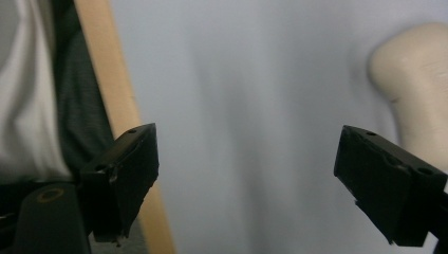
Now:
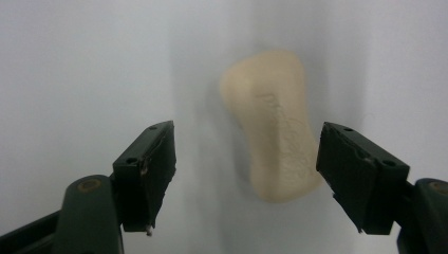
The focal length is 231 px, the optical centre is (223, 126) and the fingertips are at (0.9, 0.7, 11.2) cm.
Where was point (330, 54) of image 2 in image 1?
out of view
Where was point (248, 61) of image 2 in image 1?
[400, 39]
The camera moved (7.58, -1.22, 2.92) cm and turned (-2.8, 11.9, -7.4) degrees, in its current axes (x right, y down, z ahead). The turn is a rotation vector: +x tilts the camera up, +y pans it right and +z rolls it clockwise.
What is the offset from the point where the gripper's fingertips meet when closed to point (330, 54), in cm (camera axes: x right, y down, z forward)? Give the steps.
Match in image 1: out of view, so can't triangulate
Depth ~ 15.4 cm
Right of the camera = (x - centre x) * depth / focal length = (330 - 223) * 15.4 / 231 = 7.1 cm
Down from the camera = (y - centre y) * depth / focal length = (54 - 126) * 15.4 / 231 = -4.8 cm
From the fingertips = (right, down, depth) - fingertips = (7.1, -4.8, 15.4) - (0.9, 0.7, 11.2) = (6.2, -5.5, 4.2) cm
Between the fingers? no
